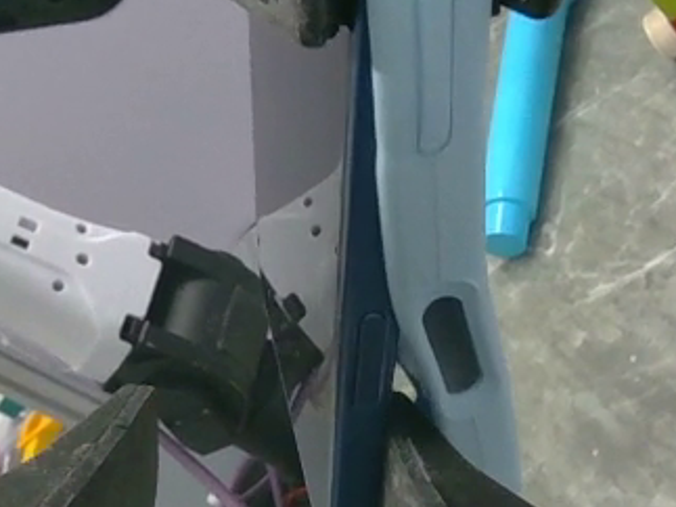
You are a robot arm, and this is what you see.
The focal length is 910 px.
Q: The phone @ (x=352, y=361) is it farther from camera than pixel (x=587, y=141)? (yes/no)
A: No.
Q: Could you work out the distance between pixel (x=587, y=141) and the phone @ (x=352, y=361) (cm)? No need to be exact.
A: 41cm.
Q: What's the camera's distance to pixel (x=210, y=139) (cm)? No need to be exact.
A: 74cm.
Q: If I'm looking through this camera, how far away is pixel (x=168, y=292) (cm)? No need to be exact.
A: 44cm.
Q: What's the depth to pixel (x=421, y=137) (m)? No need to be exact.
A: 0.09m.
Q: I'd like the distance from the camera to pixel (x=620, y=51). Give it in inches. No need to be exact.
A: 21in.
